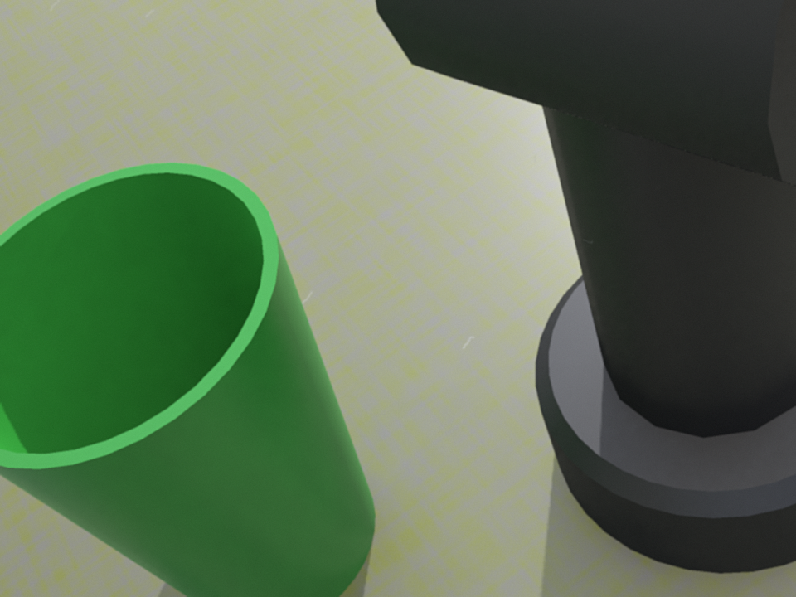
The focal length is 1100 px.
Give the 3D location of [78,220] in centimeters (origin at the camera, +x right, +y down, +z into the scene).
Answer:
(-7.1, -1.7, 24.3)

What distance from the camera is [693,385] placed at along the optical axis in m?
0.22

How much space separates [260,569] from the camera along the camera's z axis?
0.24 metres

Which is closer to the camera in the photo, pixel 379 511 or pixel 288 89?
pixel 379 511

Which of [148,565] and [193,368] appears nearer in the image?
[148,565]

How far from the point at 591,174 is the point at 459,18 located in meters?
0.04

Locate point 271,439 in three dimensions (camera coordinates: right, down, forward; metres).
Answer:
(-0.025, 0.028, 0.217)

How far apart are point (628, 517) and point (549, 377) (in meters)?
0.04

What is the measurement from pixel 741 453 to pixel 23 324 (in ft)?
0.52

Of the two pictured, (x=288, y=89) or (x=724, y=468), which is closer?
(x=724, y=468)

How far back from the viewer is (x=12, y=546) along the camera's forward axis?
0.31 metres

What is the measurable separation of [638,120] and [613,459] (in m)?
0.10

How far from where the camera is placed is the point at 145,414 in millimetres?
276

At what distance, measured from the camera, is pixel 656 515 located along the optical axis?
23.4 centimetres

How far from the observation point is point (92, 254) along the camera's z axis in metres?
0.25

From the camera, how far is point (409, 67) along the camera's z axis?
39.8cm

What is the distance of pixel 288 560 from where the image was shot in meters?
0.25
